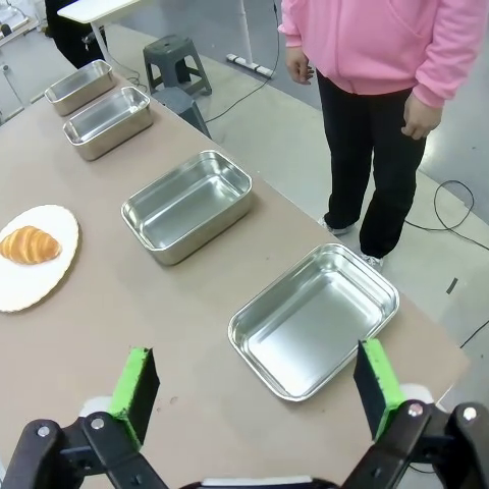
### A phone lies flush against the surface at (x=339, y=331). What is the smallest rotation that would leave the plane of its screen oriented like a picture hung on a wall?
About 89°.

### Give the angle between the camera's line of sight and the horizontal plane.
About 55°.

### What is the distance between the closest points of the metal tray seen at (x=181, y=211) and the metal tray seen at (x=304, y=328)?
About 12.7 cm.

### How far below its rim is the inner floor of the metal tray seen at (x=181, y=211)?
About 5.1 cm.

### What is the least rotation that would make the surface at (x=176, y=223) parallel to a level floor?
About 0°.

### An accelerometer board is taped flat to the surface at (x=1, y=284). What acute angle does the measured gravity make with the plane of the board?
About 81°.

